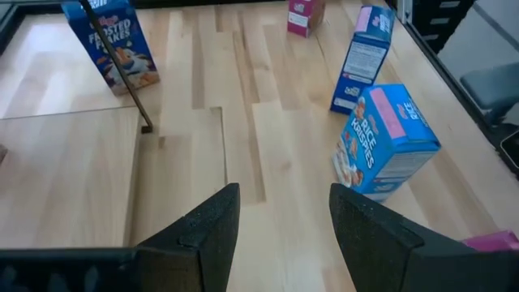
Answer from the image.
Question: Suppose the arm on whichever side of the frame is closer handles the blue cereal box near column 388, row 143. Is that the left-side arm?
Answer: no

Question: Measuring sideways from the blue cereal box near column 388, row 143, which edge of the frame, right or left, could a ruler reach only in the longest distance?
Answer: left

